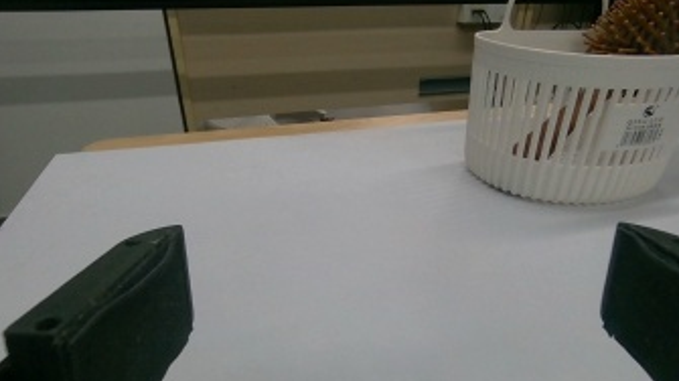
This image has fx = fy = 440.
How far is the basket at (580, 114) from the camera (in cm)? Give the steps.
True size ≈ 14.5 cm
Opposite edges: (473, 63), (673, 146)
Size in pixels = √((673 - 473)² + (146 - 63)²) = 217 px
Distance from the camera = focal length × true size / size in pixels = 440 × 14.5 / 217 = 29.4 cm
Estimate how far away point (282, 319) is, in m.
0.208
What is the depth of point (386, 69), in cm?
150.1
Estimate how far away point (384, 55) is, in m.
1.474
